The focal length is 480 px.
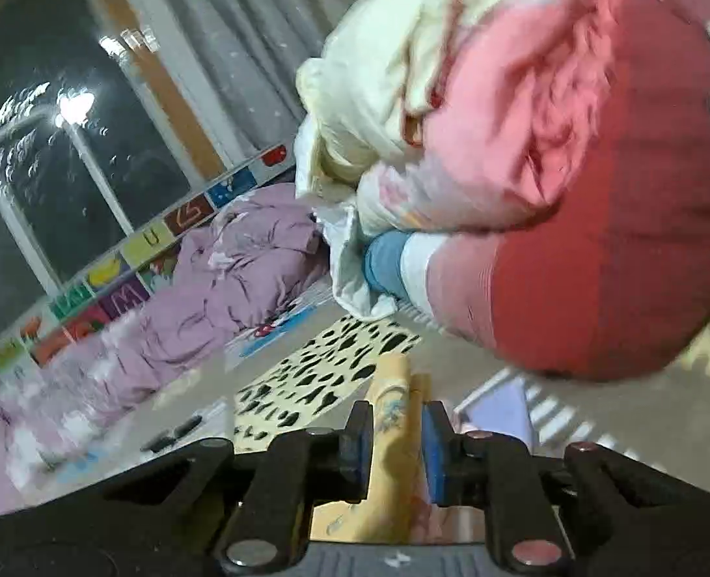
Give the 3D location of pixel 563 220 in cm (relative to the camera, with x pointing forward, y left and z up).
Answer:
(27.7, -12.8, 4.3)

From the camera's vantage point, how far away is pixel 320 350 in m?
0.720

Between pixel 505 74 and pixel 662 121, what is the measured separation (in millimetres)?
110

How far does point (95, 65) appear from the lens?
4.620 feet

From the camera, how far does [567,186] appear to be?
27.3 centimetres

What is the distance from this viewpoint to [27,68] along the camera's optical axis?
1.336m

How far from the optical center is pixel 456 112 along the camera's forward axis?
0.317 m

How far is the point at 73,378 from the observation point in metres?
1.264

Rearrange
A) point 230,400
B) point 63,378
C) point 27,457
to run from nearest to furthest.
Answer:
point 230,400 < point 27,457 < point 63,378

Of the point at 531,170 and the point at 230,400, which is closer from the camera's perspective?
the point at 531,170

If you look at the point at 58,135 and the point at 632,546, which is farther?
the point at 58,135

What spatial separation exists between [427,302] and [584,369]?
22.0 centimetres

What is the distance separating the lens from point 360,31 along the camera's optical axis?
0.399 m

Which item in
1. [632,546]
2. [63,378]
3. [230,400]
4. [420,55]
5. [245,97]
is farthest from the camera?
[245,97]

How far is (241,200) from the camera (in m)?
1.353

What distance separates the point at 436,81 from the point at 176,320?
43.85 inches

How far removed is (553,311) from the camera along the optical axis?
292mm

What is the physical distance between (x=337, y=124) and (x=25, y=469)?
50.07 inches

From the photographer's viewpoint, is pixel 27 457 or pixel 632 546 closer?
pixel 632 546

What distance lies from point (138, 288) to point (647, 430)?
1.533 meters

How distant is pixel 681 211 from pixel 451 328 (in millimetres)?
261

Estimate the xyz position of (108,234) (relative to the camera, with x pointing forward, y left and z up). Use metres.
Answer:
(1.465, 0.827, 0.180)

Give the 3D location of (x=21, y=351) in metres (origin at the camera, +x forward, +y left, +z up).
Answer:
(1.401, 1.183, -0.214)
